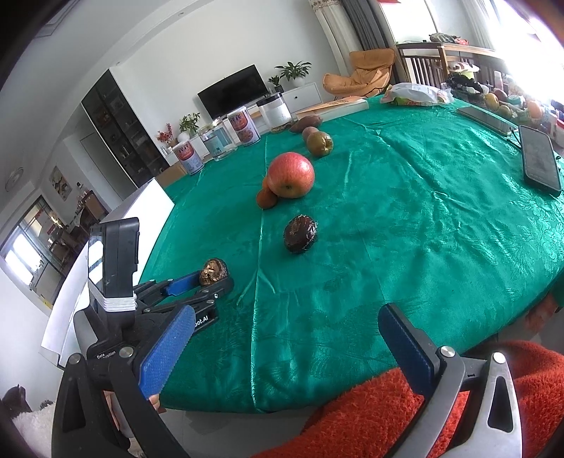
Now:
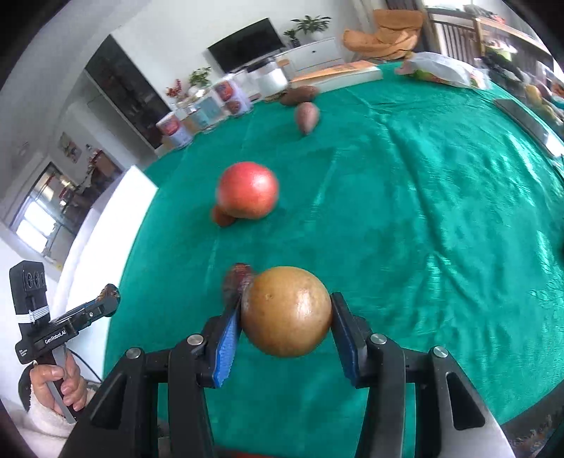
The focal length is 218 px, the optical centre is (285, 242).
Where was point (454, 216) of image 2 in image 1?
[441, 173]
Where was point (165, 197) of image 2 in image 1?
[186, 208]
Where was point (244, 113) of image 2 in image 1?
[255, 142]
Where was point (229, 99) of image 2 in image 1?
[243, 128]
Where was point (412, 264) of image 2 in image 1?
[423, 199]
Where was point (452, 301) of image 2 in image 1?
[458, 213]
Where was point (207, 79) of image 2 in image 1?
[196, 125]
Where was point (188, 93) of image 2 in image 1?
[178, 139]
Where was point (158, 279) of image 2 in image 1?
[197, 262]
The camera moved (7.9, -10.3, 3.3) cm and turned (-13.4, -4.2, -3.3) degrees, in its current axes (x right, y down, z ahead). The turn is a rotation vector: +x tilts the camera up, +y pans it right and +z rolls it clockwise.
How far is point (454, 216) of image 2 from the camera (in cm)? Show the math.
Same point in image 1: (441, 173)
Lens distortion: too large to triangulate
Estimated depth ≈ 14.9 cm
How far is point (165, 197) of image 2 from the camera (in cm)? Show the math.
Same point in image 1: (186, 208)
Lens distortion: too large to triangulate
Estimated depth ≈ 41.9 cm
